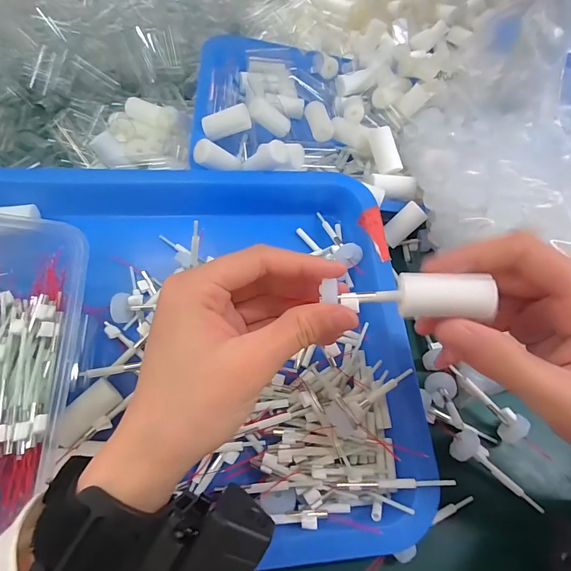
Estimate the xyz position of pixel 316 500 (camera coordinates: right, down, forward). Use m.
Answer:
(0.018, 0.125, 0.216)

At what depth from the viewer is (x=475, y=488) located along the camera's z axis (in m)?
0.240

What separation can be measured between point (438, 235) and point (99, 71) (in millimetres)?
402

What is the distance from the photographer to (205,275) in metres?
0.166

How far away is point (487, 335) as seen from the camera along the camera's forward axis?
6.23 inches

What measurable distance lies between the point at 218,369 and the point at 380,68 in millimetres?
386

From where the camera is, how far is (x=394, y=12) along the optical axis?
1.698 feet

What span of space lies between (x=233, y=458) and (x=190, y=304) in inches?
4.88

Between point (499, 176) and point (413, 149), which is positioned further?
point (413, 149)

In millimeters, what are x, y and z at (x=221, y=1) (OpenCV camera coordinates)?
(-88, -389, 510)

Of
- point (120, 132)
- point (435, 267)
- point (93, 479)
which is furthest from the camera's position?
point (120, 132)

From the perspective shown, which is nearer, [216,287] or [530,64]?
[216,287]

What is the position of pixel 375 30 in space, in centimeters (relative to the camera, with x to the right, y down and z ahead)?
(12.1, -34.3, 50.3)

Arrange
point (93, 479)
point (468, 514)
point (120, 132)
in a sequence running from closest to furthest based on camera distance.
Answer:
point (93, 479), point (468, 514), point (120, 132)

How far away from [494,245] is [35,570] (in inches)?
8.71

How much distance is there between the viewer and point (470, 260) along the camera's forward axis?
6.89 inches

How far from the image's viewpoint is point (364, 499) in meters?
0.225

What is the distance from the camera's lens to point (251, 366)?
0.517 feet

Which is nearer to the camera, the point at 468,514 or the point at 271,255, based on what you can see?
the point at 271,255

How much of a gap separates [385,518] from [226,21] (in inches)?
22.76

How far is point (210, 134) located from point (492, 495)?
1.129 ft

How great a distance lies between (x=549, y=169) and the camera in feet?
0.863

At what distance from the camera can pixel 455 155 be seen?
12.31 inches
